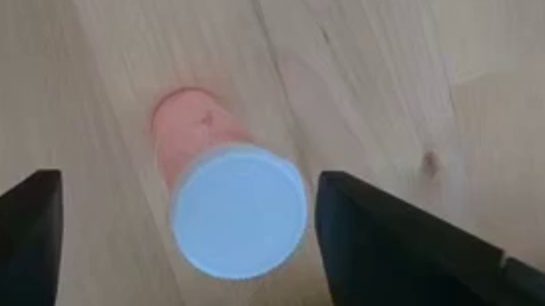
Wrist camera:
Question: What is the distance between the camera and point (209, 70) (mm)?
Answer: Close to 181 millimeters.

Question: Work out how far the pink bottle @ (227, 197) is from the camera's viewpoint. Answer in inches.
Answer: I'd estimate 5.0 inches.

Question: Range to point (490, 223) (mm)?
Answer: Depth: 222 millimeters.

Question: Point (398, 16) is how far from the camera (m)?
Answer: 0.191 meters, roughly.

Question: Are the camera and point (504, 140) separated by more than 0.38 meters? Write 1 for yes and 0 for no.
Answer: 0

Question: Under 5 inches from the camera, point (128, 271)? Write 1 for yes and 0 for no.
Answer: 0

